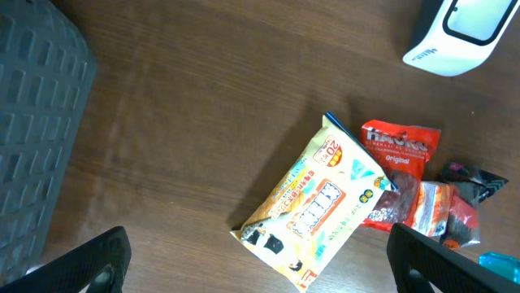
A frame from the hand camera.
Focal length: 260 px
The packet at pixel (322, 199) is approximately 12 centimeters in width.
